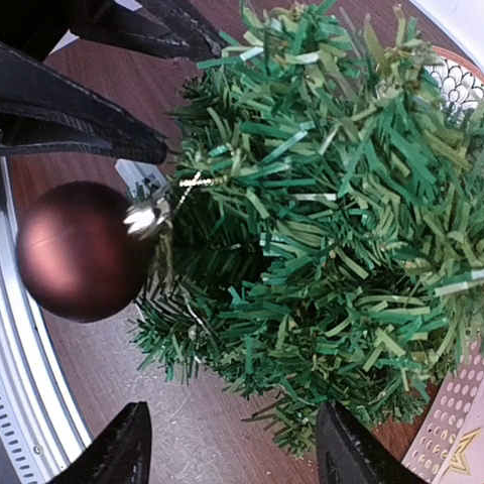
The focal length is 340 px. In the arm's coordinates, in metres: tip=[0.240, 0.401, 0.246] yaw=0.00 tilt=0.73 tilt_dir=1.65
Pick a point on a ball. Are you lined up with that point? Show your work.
Ball: pixel (83, 267)
Going straight down, the gripper lands at: (251, 371)
Error right in the image ≈ -0.043 m
Error up in the image ≈ 0.046 m
Image right, in the arm's axes = (cos(yaw), sin(yaw)) = (cos(0.00), sin(0.00)) = (1.000, 0.000)
Image up, in the arm's axes = (-sin(yaw), cos(yaw)) = (0.000, 1.000)
Move = error right × image right + error up × image up = -0.043 × (1.000, 0.000) + 0.046 × (0.000, 1.000) = (-0.043, 0.046) m
New position = tip + move = (0.240, 0.401) + (-0.043, 0.046) = (0.197, 0.447) m
Length of the move = √((-0.043)² + 0.046²) = 0.063 m
Lined up (within 0.02 m)? 0.063 ≥ 0.02, so no
